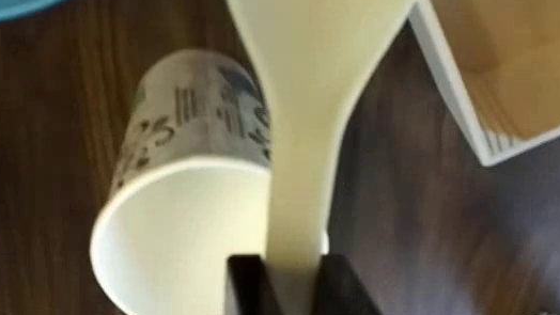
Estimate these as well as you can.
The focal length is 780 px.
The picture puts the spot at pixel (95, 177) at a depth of 41cm.
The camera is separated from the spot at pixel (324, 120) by 16cm.
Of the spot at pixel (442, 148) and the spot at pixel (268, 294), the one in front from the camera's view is the spot at pixel (268, 294).
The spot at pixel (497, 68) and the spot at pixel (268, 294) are 28cm apart.
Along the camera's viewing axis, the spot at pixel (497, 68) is 40cm out.
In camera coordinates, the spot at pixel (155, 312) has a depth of 30cm.
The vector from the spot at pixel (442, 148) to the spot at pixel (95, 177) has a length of 18cm.
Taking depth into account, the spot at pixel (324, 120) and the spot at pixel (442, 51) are 16cm apart.
